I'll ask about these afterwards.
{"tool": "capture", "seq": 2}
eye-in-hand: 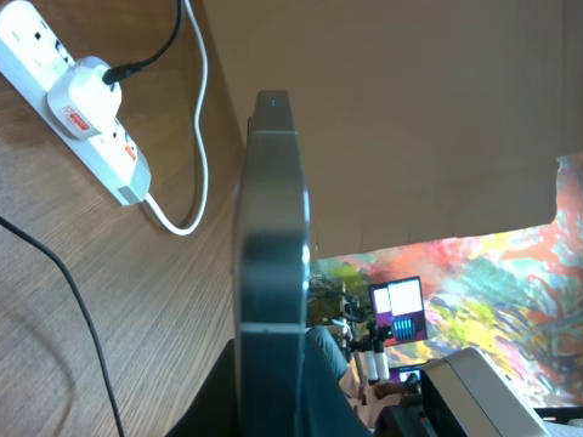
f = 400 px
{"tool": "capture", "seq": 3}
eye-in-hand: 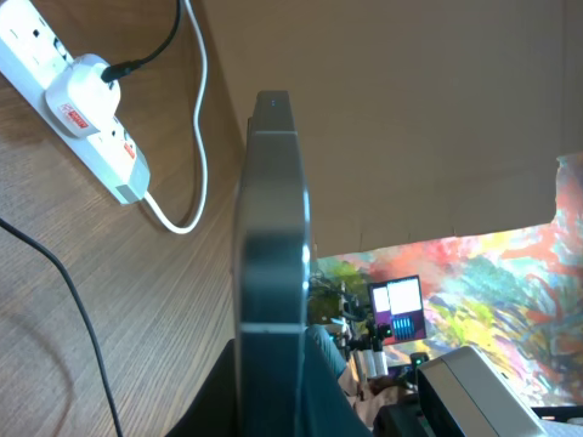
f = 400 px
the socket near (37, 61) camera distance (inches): 11.8
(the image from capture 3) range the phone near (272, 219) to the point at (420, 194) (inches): 36.0
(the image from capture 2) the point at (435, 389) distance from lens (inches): 5.9
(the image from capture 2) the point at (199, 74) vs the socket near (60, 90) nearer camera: socket near (60, 90)
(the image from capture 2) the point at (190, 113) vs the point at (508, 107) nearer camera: point at (190, 113)
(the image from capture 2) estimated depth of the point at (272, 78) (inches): 33.0
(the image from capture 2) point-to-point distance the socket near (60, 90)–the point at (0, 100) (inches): 1.8
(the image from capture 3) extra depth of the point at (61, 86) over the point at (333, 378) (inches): 9.0
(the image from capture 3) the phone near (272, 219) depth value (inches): 2.2
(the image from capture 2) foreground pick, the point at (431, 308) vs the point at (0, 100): point at (0, 100)
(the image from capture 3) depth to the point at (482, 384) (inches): 5.7
